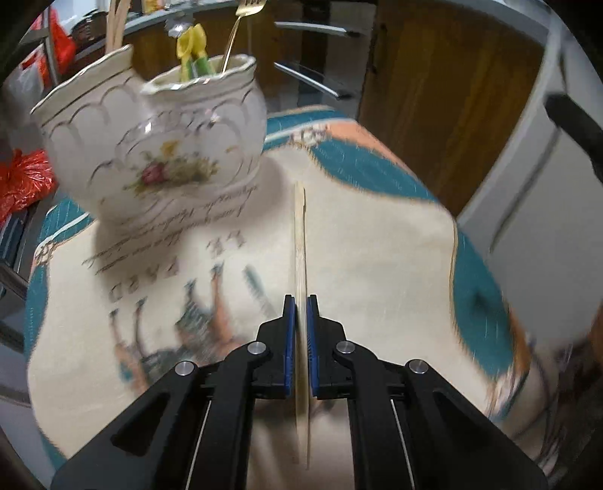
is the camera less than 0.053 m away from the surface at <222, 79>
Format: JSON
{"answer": false}

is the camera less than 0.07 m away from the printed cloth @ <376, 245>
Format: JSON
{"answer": false}

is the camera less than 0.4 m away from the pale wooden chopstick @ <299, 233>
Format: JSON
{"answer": true}

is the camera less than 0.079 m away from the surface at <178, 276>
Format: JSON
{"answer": false}

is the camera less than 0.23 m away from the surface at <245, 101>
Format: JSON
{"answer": true}

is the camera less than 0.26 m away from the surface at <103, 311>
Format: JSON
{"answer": true}

